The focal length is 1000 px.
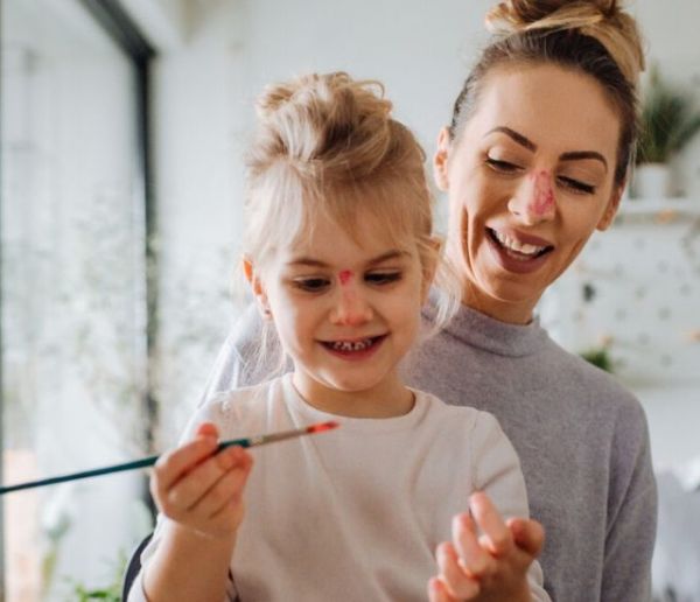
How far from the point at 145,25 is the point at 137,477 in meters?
1.90

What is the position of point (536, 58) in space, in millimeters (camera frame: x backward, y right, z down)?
(-1175, 218, -284)

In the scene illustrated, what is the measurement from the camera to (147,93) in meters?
4.53

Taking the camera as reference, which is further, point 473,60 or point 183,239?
point 183,239

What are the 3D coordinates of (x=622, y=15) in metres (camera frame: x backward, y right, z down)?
(-1.26, 0.34, -0.36)

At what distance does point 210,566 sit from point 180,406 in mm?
3325

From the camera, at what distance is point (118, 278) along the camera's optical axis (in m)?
3.84

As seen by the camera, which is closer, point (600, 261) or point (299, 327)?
point (299, 327)

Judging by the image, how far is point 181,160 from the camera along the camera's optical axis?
452 centimetres

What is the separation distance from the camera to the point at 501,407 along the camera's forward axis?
119 centimetres

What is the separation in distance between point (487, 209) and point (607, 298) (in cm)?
338

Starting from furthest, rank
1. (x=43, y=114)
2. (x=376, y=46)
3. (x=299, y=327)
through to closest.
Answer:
1. (x=376, y=46)
2. (x=43, y=114)
3. (x=299, y=327)

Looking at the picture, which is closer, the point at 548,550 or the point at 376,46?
the point at 548,550

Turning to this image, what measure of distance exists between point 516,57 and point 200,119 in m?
3.47

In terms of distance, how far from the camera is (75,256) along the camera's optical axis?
3.50 m

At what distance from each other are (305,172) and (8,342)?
6.47ft

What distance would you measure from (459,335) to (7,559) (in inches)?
74.6

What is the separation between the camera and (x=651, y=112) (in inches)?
165

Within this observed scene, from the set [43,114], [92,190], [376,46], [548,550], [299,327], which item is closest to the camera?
[299,327]

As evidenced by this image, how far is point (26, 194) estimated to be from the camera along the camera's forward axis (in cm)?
281

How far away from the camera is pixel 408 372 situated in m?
1.17

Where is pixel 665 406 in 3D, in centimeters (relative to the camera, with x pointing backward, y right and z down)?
(-436, 137, 46)

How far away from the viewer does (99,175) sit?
3.78 meters
